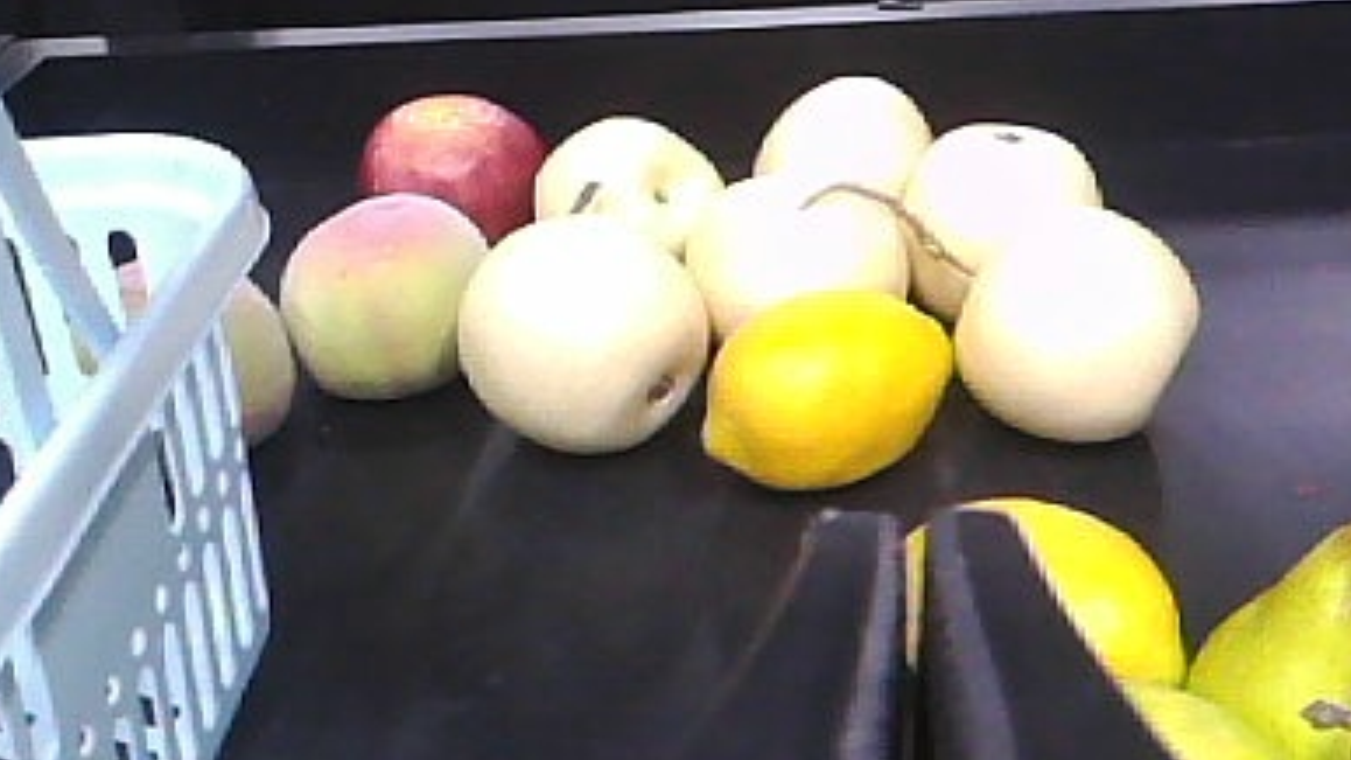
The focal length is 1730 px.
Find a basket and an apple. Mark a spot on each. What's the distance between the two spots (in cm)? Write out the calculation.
Basket: pixel (22, 544), depth ≈ 33.1 cm
Apple: pixel (582, 334), depth ≈ 58.5 cm
Offset in the image plane ≈ 6.3 cm
Depth offset = 58.5 - 33.1 = 25.4 cm
Distance = √(offset in the image plane² + depth offset²) = √(6.3² + 25.4²) = 26.2 cm
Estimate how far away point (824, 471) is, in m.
0.576
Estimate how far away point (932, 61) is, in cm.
81.7
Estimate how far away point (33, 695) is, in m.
0.366
